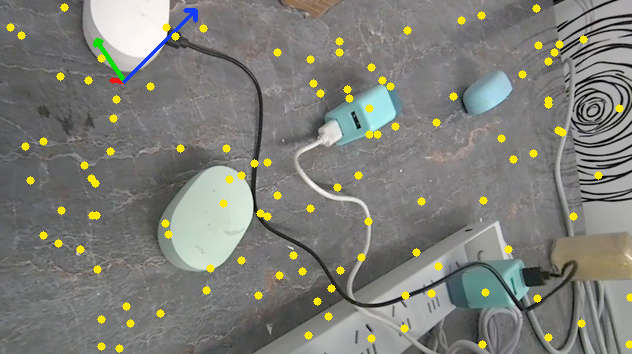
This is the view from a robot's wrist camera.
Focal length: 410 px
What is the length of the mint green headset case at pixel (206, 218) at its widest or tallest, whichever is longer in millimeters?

about 60 mm

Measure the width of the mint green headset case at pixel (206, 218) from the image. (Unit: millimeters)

about 42 mm

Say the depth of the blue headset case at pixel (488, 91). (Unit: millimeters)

about 431 mm

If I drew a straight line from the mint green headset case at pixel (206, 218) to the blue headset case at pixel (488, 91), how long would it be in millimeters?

about 364 mm

